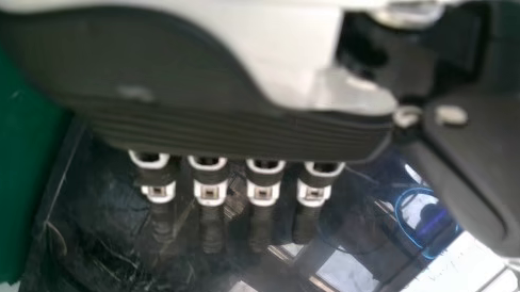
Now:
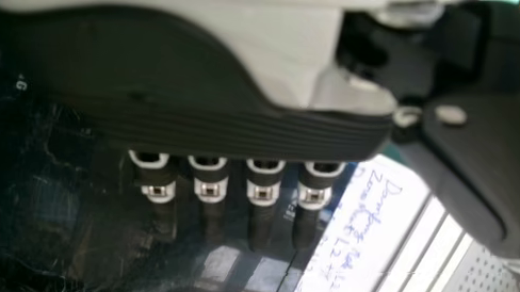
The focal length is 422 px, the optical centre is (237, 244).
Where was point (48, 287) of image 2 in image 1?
[119, 270]
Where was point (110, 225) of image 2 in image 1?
[189, 238]
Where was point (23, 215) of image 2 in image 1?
[113, 203]
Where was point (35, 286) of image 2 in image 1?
[108, 264]
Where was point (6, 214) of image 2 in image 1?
[98, 197]
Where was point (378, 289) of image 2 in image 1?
out of view
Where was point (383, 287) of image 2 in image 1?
out of view
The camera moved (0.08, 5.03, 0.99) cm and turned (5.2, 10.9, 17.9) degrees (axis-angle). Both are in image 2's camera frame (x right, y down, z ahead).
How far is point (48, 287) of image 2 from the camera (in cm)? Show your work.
In image 1: (119, 270)
Lens distortion: too large to triangulate
Estimated depth ≈ 27.2 cm
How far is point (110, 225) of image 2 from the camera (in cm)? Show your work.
In image 1: (189, 238)
Lens distortion: small
Corrected for the turn = (189, 238) rotated by (-5.2, -10.9, -17.9) degrees = (112, 305)
Parallax in y = 305 - 225 = 80 px
Pixels from centre = 305 - 244 = 61 px
Depth = (focal length · move down - pixels from centre · move ahead) / parallax = (422 · 5.03 - 61 · 0.99) / 80 = (2122.66 - 60.39) / 80 = 2062.27 / 80 = 25.8 cm
